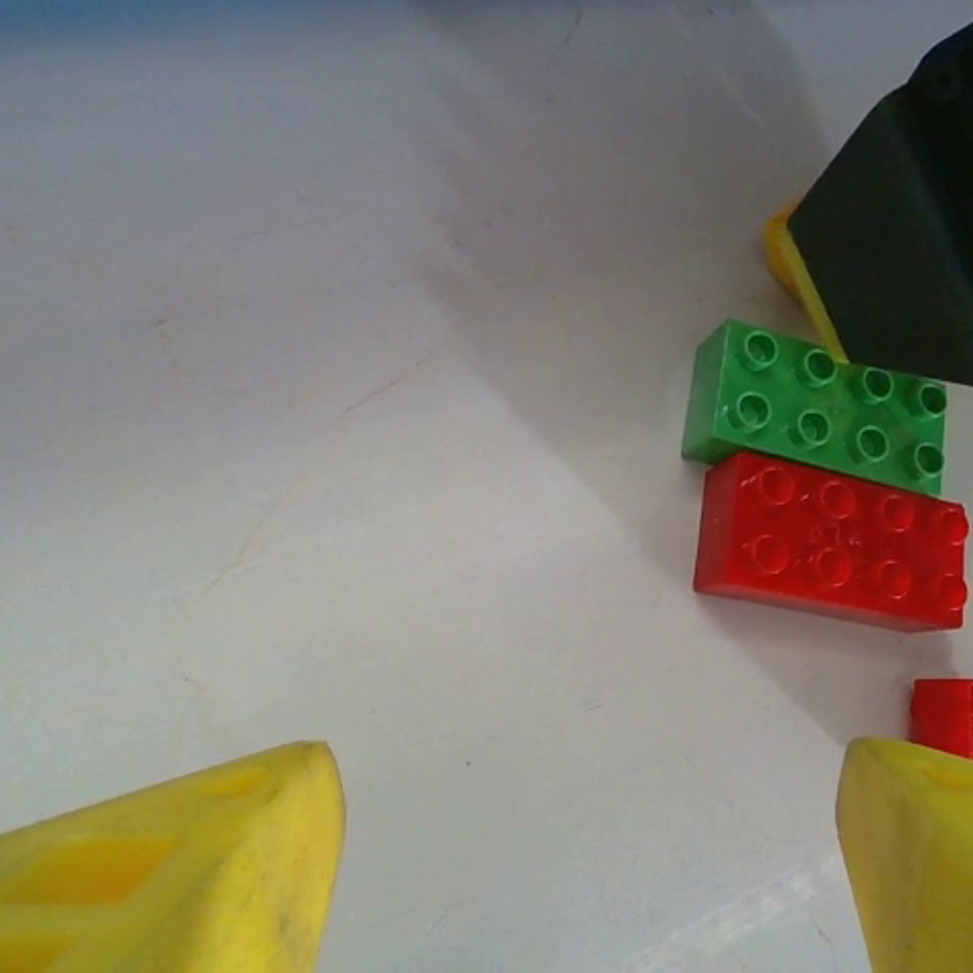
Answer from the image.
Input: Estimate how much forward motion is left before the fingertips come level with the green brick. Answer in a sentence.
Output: The green brick lies ahead of the gripper tips, along the gripper axis, by 0.113 meters.
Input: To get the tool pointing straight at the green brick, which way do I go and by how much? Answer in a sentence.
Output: For the TCP to aim directly at the green brick, the required in-plane correction is 0.044 meters right and 0.009 meters up.
